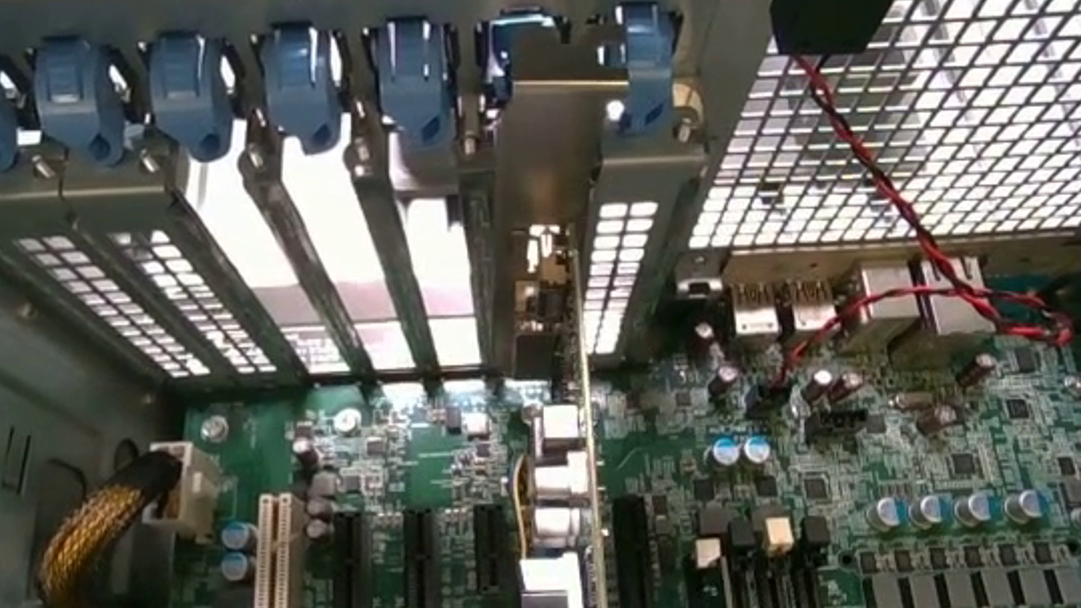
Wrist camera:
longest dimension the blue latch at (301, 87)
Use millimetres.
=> 22 millimeters
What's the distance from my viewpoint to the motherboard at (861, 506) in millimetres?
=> 233 millimeters
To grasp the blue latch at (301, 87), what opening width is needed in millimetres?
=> 12 millimeters
